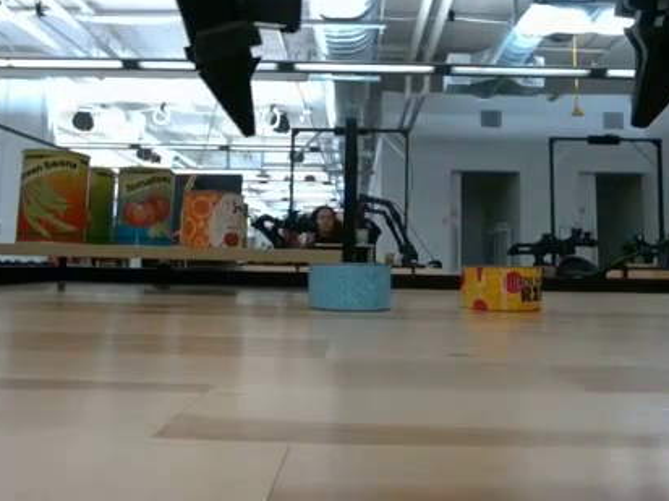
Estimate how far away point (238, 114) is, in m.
0.510
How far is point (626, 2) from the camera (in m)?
0.424
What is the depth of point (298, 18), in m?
0.501
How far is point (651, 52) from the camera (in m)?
0.364
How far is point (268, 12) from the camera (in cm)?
49.0
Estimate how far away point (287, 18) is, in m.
0.496
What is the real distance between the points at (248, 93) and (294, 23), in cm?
7.8
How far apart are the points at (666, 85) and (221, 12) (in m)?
0.366
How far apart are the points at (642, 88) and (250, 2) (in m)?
0.335
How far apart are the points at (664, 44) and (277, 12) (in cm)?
32.0
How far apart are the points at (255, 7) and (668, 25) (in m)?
0.332
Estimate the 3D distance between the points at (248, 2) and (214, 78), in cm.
7.6
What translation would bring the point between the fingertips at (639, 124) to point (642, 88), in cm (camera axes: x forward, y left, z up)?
-2.0, 0.9, 2.2
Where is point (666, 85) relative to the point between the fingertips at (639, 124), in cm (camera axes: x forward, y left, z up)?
-2.7, -0.5, 2.3
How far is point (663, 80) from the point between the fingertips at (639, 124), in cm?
3.8
